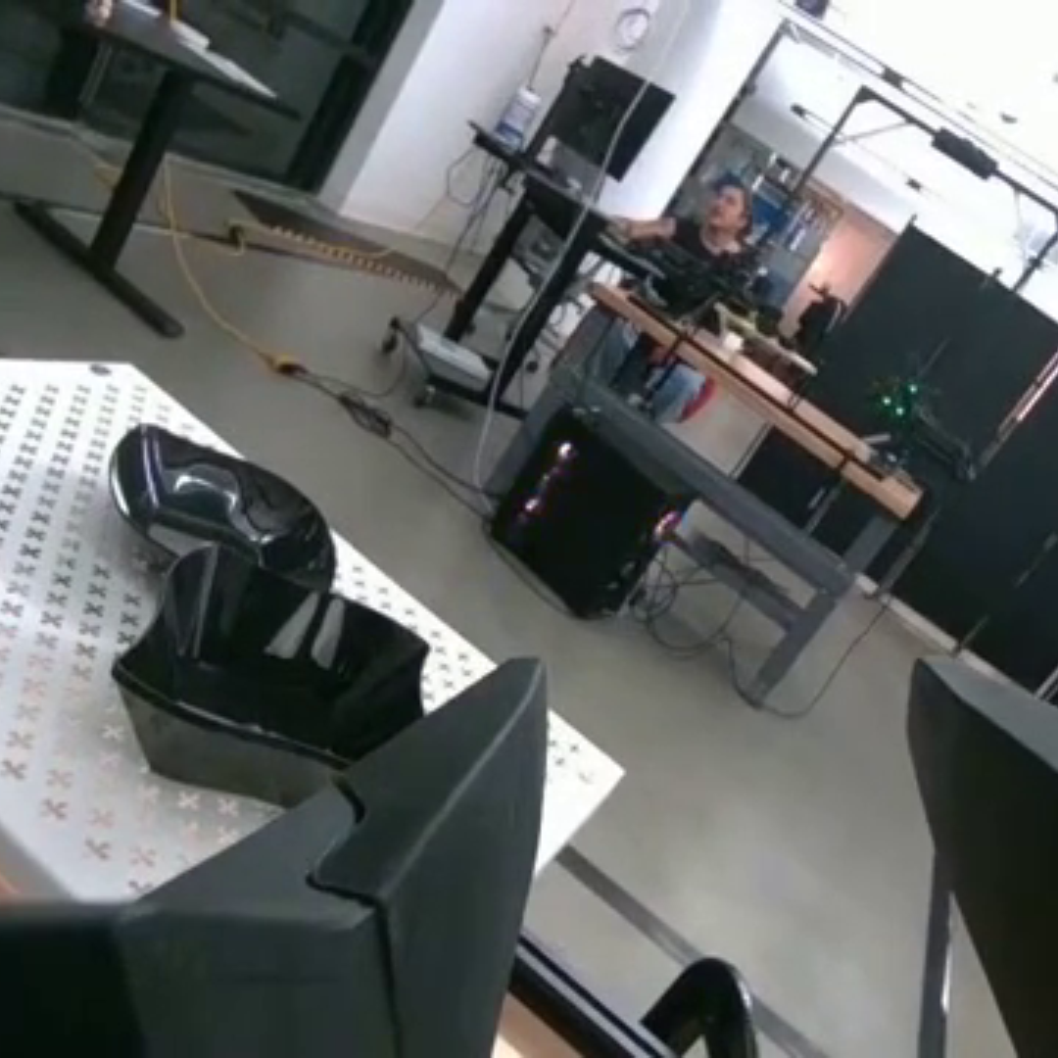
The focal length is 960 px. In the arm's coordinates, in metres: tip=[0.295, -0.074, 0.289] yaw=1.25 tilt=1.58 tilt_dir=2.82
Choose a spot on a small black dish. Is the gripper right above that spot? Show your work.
Small black dish: pixel (265, 677)
Where the gripper would land: below the picture
Gap right in the picture ≈ -0.076 m
Gap up in the picture ≈ 0.194 m
Picture right, in the arm's axes = (cos(yaw), sin(yaw)) = (cos(1.25), sin(1.25)) = (0.315, 0.949)
Picture up, in the arm's axes = (-sin(yaw), cos(yaw)) = (-0.949, 0.315)
Move = gap right × picture right + gap up × picture up = -0.076 × (0.315, 0.949) + 0.194 × (-0.949, 0.315) = (-0.208, -0.011) m
Goal = tip + move = (0.295, -0.074) + (-0.208, -0.011) = (0.087, -0.085) m
Distance to move = √((-0.208)² + (-0.011)²) = 0.208 m
Lined up (within 0.02 m)? 0.208 ≥ 0.02, so no
